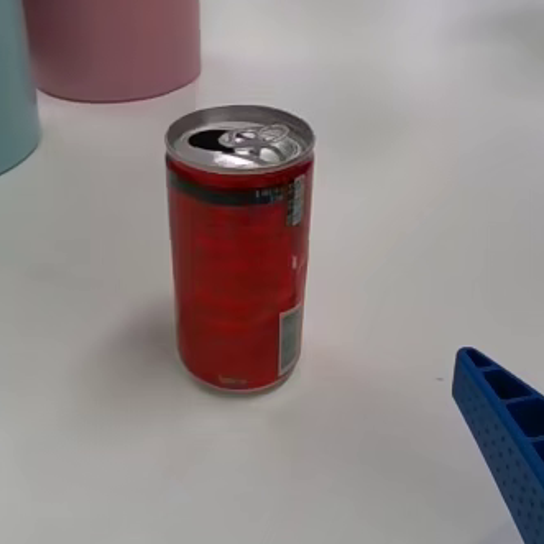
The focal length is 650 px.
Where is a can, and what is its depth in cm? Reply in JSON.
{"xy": [239, 199], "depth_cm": 20.9}
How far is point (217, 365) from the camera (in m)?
0.249
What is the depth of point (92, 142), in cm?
45.9
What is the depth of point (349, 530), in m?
0.206
